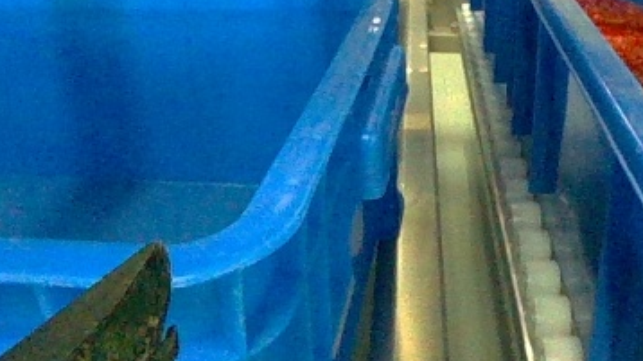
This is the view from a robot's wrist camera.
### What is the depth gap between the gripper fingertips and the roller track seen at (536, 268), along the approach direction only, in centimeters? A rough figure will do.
28 cm ahead.

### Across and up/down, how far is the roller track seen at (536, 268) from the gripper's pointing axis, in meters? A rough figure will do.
It's 0.08 m to the right and 0.27 m down.

